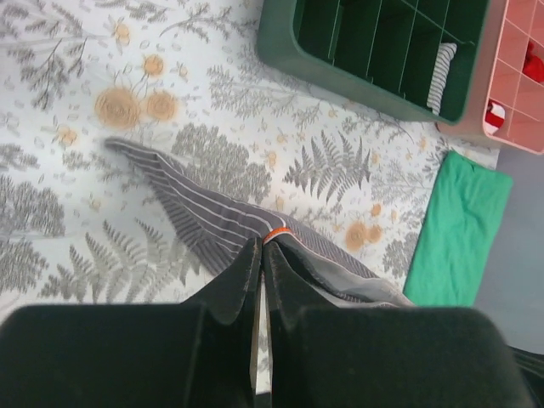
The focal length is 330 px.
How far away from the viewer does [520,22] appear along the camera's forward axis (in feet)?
1.744

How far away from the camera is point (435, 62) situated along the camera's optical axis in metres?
0.436

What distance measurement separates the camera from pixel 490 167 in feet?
2.224

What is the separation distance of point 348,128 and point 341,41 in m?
0.113

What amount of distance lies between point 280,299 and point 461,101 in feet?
1.619

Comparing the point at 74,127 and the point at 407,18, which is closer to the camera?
the point at 74,127

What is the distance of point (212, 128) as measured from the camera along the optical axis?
14.44 inches

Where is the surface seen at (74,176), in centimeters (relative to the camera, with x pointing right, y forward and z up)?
(-17.7, 30.7, 2.8)

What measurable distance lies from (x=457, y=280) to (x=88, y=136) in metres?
0.666

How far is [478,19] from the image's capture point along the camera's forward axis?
450 mm

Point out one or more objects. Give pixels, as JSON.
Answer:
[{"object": "underwear", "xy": [191, 208]}]

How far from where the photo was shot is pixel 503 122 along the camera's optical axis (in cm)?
56.3

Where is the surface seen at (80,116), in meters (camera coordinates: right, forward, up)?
(-0.169, 0.301, 0.083)

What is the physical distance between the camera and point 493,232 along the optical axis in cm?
66.2

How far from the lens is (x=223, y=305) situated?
7.7cm

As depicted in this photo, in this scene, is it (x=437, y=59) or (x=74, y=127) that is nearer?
(x=74, y=127)

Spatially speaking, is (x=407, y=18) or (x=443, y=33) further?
(x=443, y=33)

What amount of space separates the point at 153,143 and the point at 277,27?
16.8 cm
